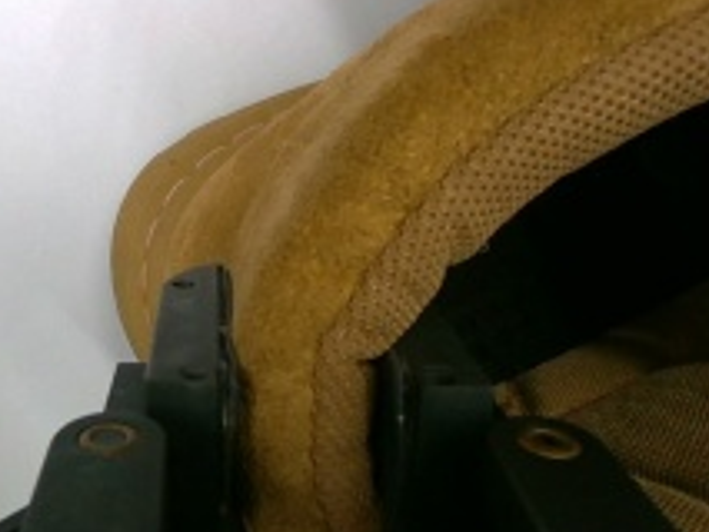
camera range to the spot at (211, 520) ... 0.073 metres
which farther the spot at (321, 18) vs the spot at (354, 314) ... the spot at (321, 18)
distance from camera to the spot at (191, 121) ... 0.198 metres
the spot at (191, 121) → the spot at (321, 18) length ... 0.045 metres
